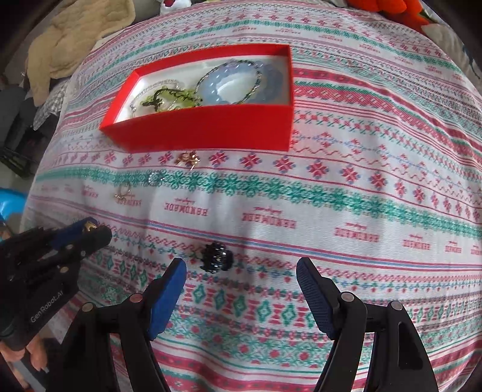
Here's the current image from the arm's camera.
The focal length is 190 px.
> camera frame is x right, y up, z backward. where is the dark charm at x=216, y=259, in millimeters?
(-18, -34, -130)
